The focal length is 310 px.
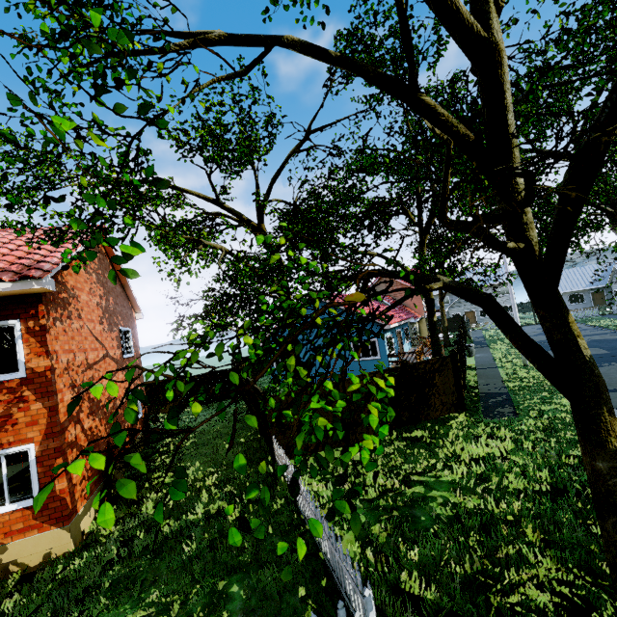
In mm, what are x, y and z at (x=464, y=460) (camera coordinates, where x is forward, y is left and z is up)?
(8922, -4503, -4391)

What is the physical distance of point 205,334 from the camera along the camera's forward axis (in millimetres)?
4273

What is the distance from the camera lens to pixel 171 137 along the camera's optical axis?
10.1m

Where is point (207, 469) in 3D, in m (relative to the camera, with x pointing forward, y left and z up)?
(10.88, 3.55, -5.69)

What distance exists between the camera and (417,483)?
8.19m

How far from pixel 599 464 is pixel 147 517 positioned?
10.1m

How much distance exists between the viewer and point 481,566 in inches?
212

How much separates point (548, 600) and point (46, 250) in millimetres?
13692

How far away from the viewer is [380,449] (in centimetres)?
234

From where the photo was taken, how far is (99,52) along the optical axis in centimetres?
219

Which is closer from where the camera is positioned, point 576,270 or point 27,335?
point 27,335

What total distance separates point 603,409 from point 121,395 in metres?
14.8

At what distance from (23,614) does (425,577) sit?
7.47 metres

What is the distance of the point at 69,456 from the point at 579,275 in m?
62.7

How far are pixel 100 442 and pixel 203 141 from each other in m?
10.9

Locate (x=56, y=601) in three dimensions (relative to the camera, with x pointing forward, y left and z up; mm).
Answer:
(5988, 4894, -5680)

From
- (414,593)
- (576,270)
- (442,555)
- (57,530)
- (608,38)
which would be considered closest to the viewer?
(414,593)

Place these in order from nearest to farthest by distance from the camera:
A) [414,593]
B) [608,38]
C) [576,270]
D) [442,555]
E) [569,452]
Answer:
[414,593], [442,555], [569,452], [608,38], [576,270]

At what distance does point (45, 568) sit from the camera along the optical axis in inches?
274

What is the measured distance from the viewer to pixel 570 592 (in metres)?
4.90

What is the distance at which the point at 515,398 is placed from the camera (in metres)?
13.8

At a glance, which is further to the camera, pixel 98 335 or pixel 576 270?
pixel 576 270
